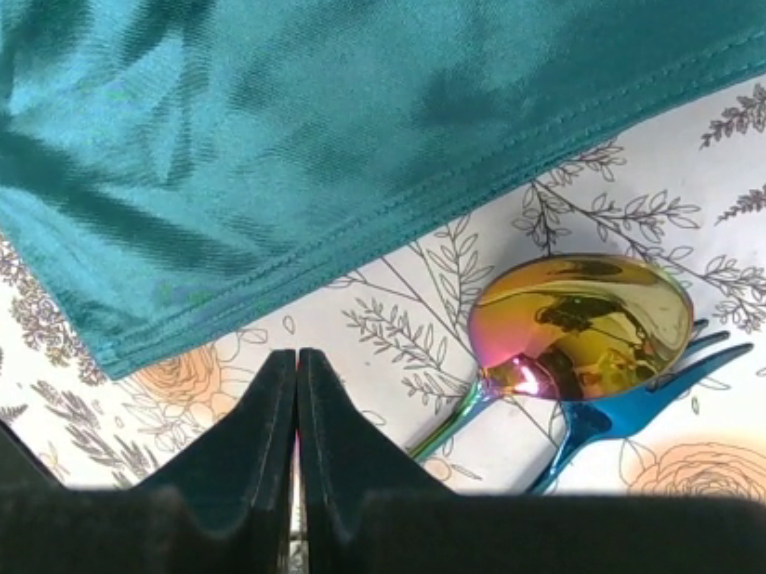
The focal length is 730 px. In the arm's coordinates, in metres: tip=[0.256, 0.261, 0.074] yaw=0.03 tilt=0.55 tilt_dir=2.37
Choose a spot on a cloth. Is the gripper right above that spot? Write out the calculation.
Cloth: pixel (231, 54)
Spot straight below the gripper: (385, 249)
Gap right in the picture ≈ -0.044 m
Gap up in the picture ≈ 0.049 m
Picture right, in the arm's axes = (cos(yaw), sin(yaw)) = (cos(0.03), sin(0.03)) = (1.000, 0.030)
Picture up, in the arm's axes = (-sin(yaw), cos(yaw)) = (-0.030, 1.000)
Move = gap right * picture right + gap up * picture up = -0.044 * (1.000, 0.030) + 0.049 * (-0.030, 1.000) = (-0.045, 0.048) m
Target = tip + move = (0.256, 0.261) + (-0.045, 0.048) = (0.211, 0.309) m
Distance to move = sqrt((-0.045)^2 + 0.048^2) = 0.066 m
Lined up (within 0.02 m)? 0.066 >= 0.02, so no
